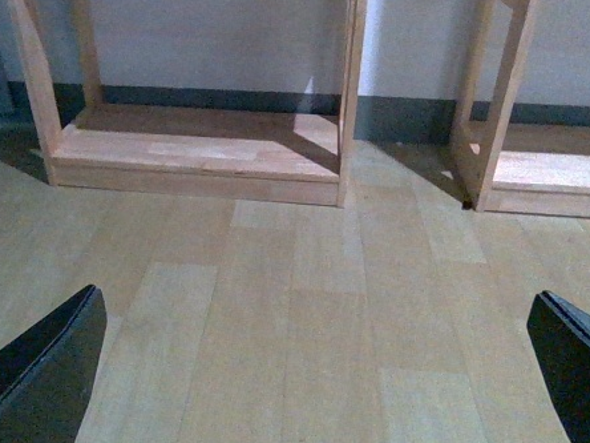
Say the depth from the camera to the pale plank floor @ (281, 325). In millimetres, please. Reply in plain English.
The distance between the lens and the pale plank floor @ (281, 325) is 804 mm.
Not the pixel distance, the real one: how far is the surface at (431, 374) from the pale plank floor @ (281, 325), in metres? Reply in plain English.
The vector from the surface at (431, 374) to the pale plank floor @ (281, 325) has a length of 0.222 m.
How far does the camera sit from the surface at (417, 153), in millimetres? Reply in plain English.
Measured from the camera, the surface at (417, 153) is 1297 mm away.
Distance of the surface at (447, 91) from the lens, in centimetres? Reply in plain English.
The range from the camera to the surface at (447, 91) is 126.7 cm.
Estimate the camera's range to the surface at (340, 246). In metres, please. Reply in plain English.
Measured from the camera, the surface at (340, 246) is 0.969 m away.
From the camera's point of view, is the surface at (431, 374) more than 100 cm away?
no
